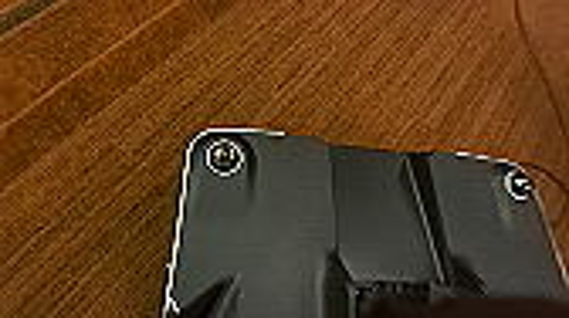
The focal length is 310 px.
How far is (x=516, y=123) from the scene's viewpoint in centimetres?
104.1

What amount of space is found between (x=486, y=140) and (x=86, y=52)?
3.793 feet

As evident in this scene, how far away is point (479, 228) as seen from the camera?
513mm

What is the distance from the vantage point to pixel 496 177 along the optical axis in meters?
0.56

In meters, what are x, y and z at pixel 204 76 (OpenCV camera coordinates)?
(-0.202, -0.211, 0.782)

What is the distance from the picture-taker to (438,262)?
488mm

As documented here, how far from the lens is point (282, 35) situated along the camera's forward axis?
88.1 centimetres

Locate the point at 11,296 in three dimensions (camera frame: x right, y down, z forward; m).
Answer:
(-0.505, 0.255, 0.569)

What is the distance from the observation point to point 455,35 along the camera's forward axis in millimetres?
1080

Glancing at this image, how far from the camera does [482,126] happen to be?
99.2 centimetres

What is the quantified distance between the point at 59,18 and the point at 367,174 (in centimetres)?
79.7

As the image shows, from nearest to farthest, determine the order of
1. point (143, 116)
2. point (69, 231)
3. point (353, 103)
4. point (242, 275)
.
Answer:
1. point (242, 275)
2. point (69, 231)
3. point (143, 116)
4. point (353, 103)

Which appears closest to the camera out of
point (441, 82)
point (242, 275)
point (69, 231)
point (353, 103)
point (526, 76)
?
point (242, 275)

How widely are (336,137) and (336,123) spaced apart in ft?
0.13

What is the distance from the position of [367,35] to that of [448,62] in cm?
30.6

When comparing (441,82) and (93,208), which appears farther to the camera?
(441,82)

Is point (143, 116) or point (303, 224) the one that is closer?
point (303, 224)

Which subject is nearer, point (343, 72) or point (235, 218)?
point (235, 218)

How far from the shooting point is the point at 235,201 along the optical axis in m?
0.43

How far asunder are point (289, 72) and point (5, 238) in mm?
724

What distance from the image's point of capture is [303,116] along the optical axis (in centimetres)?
82.0

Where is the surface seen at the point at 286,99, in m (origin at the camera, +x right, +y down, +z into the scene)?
(0.005, -0.158, 0.821)

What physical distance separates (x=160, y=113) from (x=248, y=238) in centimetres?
45.0
